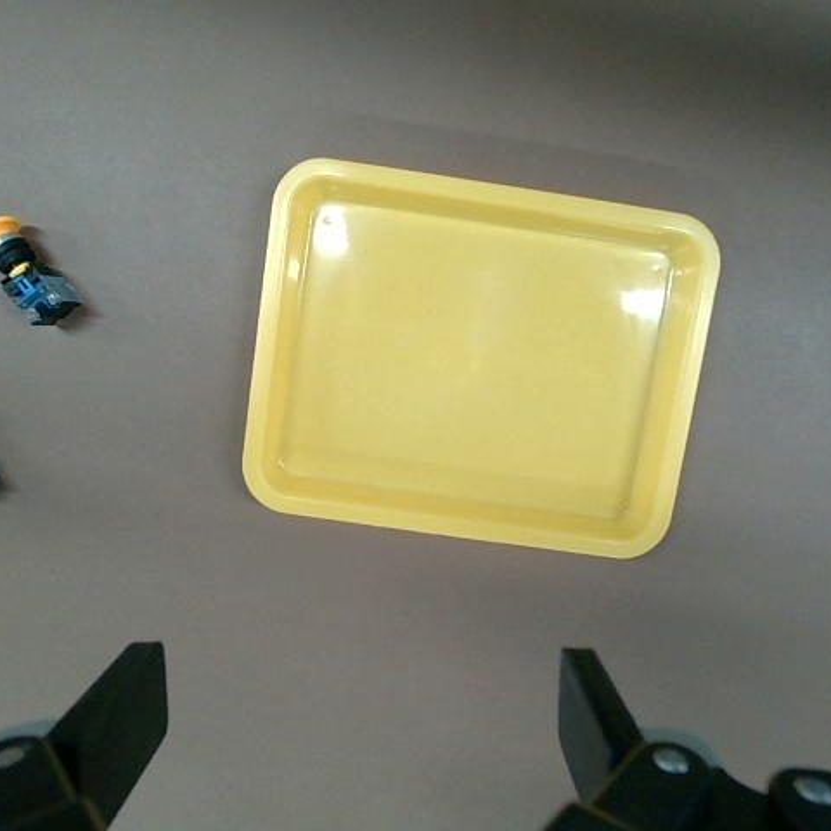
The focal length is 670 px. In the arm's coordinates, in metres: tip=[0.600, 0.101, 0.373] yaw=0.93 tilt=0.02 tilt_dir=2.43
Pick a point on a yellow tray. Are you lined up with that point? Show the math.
Yellow tray: at (480, 350)
Where the gripper would land: (394, 449)
Gap right in the image ≈ 0.068 m
Gap up in the image ≈ 0.077 m
Image right, in the arm's axes = (cos(yaw), sin(yaw)) = (cos(0.93), sin(0.93)) = (0.598, 0.802)
Image up, in the arm's axes = (-sin(yaw), cos(yaw)) = (-0.802, 0.598)
Move = gap right · image right + gap up · image up = 0.068 · (0.598, 0.802) + 0.077 · (-0.802, 0.598) = (-0.021, 0.101) m
Target = tip + move = (0.600, 0.101) + (-0.021, 0.101) = (0.579, 0.202) m
Length of the move = √((-0.021)² + 0.101²) = 0.103 m
Lined up (within 0.02 m)? 0.103 ≥ 0.02, so no
